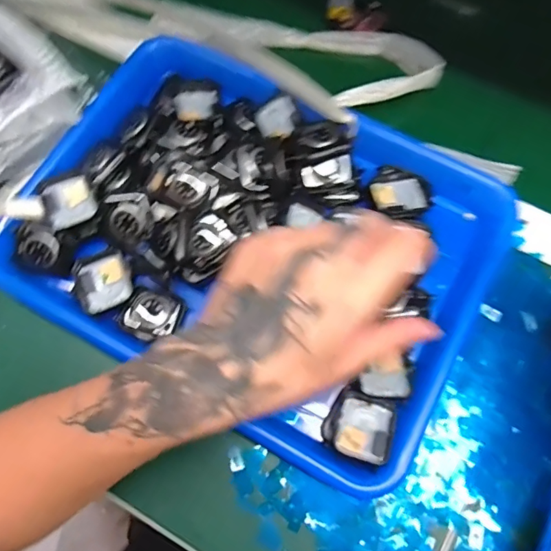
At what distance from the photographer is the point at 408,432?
0.302m

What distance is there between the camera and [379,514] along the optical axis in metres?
0.306

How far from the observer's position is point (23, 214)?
346 mm

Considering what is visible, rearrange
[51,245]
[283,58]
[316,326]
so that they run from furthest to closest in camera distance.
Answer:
[283,58]
[51,245]
[316,326]

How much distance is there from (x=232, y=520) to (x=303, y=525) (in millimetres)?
46

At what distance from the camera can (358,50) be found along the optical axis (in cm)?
44.0

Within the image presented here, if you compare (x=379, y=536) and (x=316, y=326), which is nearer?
(x=316, y=326)

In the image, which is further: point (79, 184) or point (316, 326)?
point (79, 184)

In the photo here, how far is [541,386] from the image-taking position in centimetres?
33.4

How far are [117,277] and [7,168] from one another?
123mm

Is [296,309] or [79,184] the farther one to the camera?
[79,184]

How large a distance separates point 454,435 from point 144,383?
0.698ft

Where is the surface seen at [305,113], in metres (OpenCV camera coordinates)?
(0.024, -0.131, 0.387)

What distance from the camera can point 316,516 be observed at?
0.304m

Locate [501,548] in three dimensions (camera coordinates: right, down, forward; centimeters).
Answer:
(14.4, 17.5, 30.0)

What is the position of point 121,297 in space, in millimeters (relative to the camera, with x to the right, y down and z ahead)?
(-109, 16, 331)

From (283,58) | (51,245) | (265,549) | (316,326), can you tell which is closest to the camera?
(316,326)

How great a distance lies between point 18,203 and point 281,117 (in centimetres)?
21.2

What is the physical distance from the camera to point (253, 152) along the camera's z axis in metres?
0.355

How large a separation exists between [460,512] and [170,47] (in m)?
0.416

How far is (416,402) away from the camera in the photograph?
309mm

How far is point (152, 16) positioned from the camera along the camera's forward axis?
44.2 cm

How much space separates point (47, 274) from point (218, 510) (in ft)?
0.685
